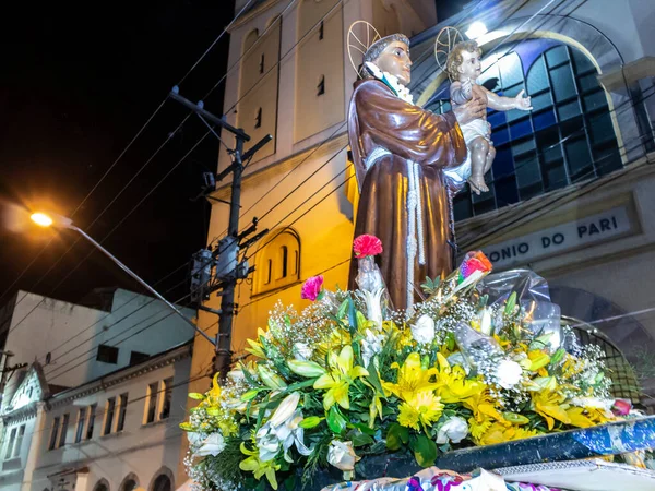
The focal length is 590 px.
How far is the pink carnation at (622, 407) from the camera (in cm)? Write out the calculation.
Edges: (611, 407), (631, 407)
True size ≈ 9.9 cm
Size in pixels = 631 - 611 = 20 px
Distance = focal length * true size / size in pixels = 590 * 9.9 / 20 = 292.1 cm
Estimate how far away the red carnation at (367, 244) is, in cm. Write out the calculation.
Edges: (352, 246), (382, 246)
True size ≈ 16.2 cm
Size in pixels = 382 - 352 = 30 px
Distance = focal length * true size / size in pixels = 590 * 16.2 / 30 = 318.6 cm
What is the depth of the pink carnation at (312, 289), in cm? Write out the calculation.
Edges: (313, 276), (313, 301)
True size ≈ 14.4 cm
Size in pixels = 301 - 276 = 25 px
Distance = focal length * true size / size in pixels = 590 * 14.4 / 25 = 339.8 cm
